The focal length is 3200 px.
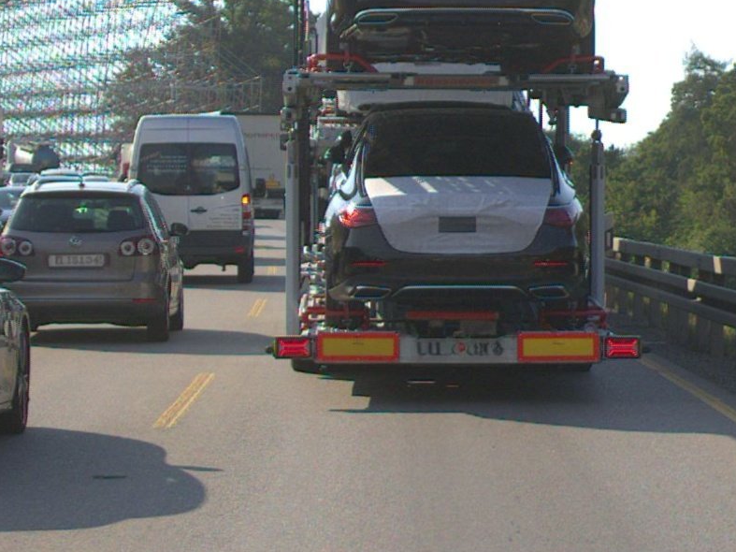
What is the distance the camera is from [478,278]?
837 inches

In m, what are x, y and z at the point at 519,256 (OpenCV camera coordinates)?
(1.02, -0.13, 21.59)

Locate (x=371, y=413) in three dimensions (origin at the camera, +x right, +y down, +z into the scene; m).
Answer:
(0.03, 0.89, 21.01)

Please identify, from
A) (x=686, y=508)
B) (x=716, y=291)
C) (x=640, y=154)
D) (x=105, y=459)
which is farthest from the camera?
(x=716, y=291)

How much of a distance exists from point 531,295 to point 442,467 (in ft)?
14.8

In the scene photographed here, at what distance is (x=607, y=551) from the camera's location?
13.4 metres

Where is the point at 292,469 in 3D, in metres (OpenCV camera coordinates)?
(-0.40, 1.03, 17.28)

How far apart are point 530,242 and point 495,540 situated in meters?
7.82

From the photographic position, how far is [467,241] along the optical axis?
70.7ft

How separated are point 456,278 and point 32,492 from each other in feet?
19.9

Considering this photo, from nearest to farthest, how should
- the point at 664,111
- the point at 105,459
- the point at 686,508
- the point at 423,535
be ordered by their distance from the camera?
the point at 423,535
the point at 686,508
the point at 105,459
the point at 664,111

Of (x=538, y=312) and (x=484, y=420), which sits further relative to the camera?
(x=538, y=312)

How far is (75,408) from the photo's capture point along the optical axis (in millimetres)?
21782

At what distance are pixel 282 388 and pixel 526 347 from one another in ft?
9.06

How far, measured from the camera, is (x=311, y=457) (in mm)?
17978

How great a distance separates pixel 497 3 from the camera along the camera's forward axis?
21.3m

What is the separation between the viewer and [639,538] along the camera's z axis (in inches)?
545

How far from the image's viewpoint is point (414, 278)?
21.5 m

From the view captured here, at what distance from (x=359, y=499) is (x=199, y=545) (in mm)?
2125

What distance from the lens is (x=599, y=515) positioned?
48.8 ft

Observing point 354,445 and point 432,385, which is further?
point 432,385

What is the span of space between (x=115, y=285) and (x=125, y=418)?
962 centimetres
